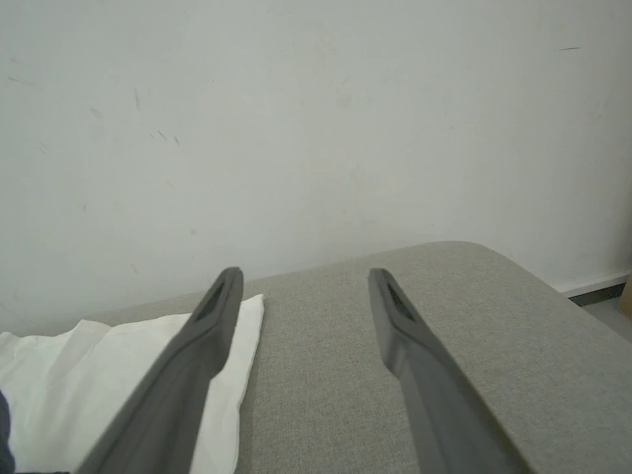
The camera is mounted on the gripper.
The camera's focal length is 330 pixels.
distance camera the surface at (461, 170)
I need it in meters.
roughly 0.589 meters
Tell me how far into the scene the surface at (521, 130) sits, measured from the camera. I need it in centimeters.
roughly 57.5 centimeters
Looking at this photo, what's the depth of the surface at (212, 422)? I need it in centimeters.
roughly 23.6 centimeters
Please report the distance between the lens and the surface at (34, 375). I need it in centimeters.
roughly 32.4 centimeters
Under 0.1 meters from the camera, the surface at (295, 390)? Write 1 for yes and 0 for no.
0
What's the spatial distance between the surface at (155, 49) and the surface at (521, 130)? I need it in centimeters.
roughly 59.5 centimeters
